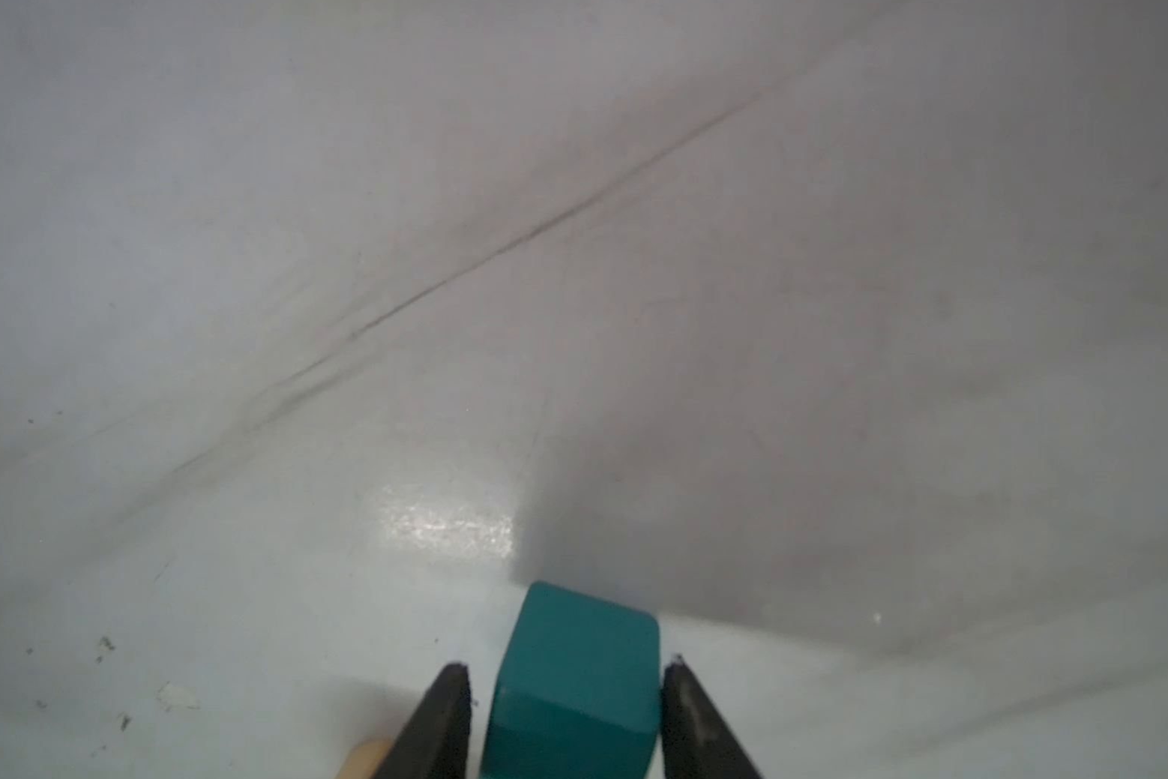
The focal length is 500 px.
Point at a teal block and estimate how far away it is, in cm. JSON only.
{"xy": [576, 689], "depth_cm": 8.7}
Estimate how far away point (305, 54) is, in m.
0.095
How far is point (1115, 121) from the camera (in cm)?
7.9
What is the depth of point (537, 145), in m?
0.093
